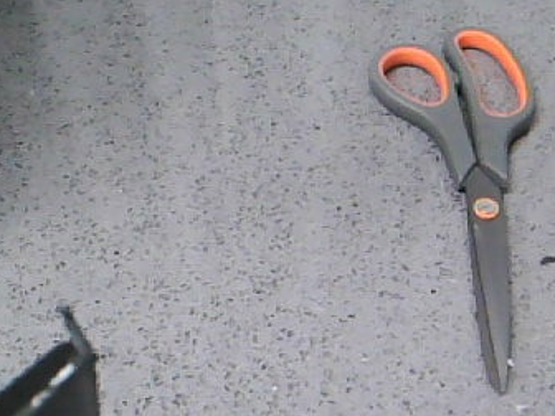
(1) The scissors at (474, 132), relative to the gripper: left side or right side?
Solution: right
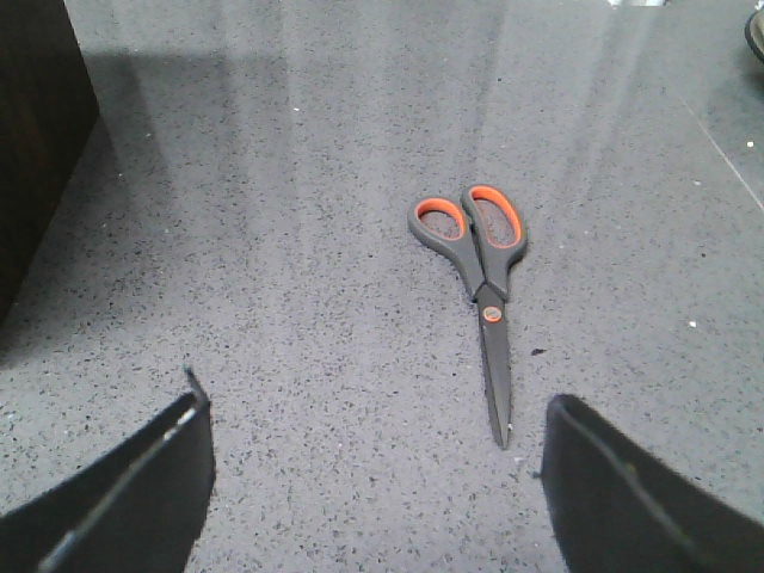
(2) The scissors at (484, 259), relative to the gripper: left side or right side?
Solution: right
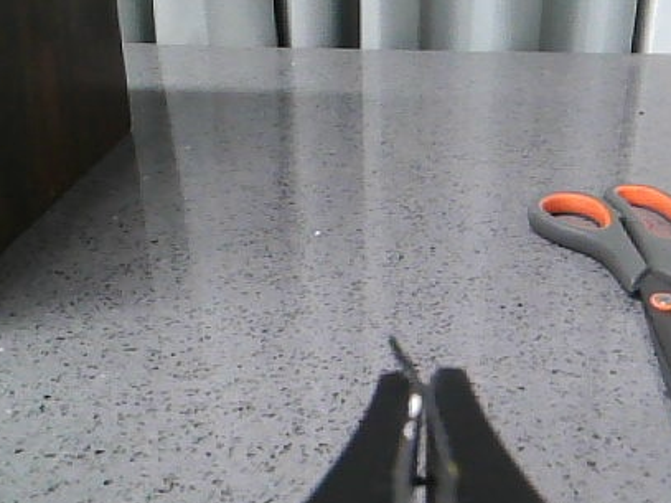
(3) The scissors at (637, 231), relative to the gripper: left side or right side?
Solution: right
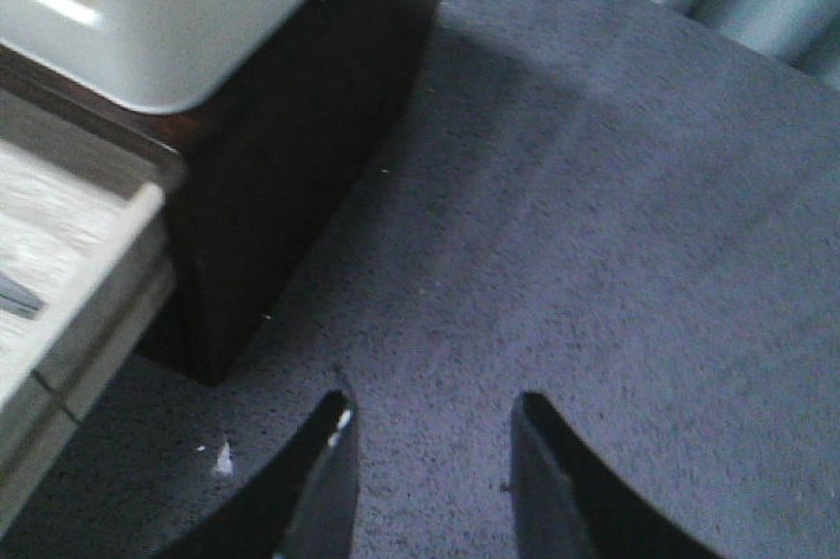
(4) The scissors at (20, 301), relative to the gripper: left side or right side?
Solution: left
